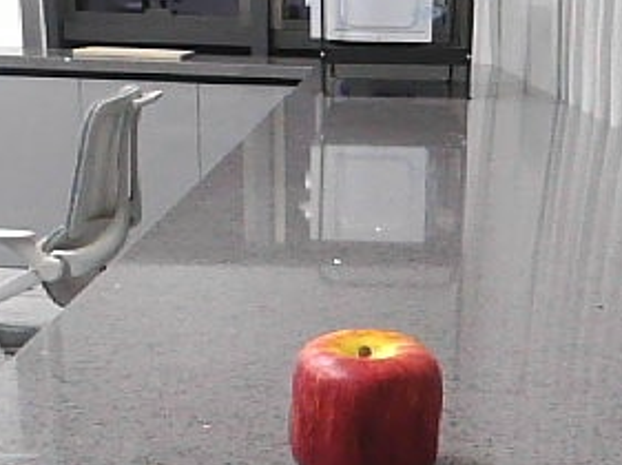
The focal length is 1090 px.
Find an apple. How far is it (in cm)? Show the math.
Pixel: (368, 386)
Edge pixels: (291, 414), (439, 414)
Size in pixels = 439 - 291 = 148 px
Real size: about 6.2 cm
Depth = focal length * real size / size in pixels = 1090 * 6.2 / 148 = 45.7 cm
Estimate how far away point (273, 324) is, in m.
0.73
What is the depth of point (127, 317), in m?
0.74
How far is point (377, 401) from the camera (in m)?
0.45
